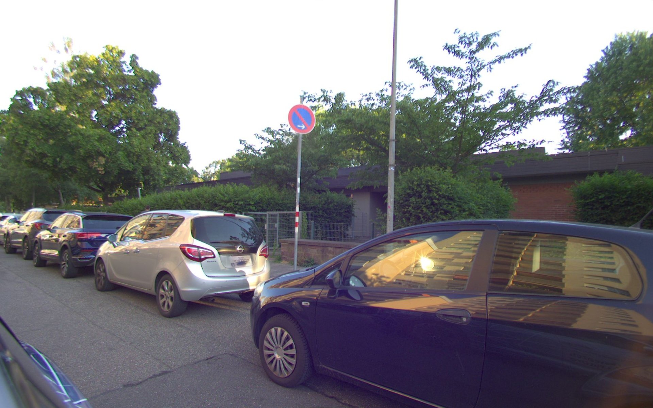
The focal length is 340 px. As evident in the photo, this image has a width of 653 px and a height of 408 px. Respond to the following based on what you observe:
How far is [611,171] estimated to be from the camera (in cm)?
1125

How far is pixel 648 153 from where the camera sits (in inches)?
810

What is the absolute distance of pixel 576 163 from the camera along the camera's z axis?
13.4 meters

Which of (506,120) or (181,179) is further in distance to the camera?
(181,179)

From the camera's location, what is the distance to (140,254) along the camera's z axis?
17.9 feet

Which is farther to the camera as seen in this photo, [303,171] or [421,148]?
[303,171]

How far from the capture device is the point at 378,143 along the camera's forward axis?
11.7m

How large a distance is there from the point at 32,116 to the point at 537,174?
86.7 feet

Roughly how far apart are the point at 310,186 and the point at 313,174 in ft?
2.36

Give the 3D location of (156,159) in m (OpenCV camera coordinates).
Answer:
(-10.99, -2.81, 22.56)

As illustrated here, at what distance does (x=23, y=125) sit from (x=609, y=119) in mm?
55046

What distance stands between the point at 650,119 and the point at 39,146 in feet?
167

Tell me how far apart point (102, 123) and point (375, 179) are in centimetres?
1892

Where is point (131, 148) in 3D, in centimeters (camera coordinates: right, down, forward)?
(-1147, -319, 2044)

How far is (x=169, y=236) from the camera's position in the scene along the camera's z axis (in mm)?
5091

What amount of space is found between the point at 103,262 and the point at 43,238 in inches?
168

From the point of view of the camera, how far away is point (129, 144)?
20.8m

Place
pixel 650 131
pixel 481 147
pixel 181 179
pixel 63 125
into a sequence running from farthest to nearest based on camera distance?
pixel 650 131
pixel 181 179
pixel 63 125
pixel 481 147

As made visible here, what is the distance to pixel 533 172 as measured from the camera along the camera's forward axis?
1435 cm

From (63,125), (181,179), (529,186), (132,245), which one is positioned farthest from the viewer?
(181,179)

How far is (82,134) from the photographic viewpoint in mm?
19422

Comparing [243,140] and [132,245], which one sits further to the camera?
[243,140]

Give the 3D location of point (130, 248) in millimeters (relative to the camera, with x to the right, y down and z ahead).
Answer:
(-3195, 743, 5676)
